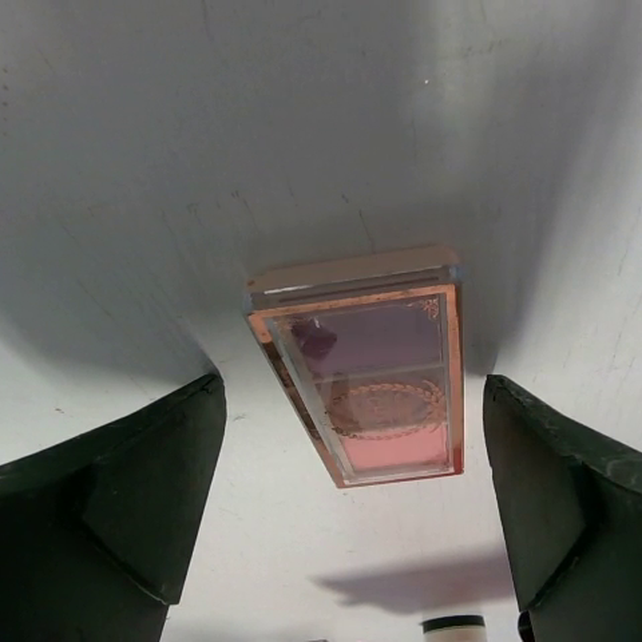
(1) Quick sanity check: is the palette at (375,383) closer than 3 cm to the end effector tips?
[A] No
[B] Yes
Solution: [B]
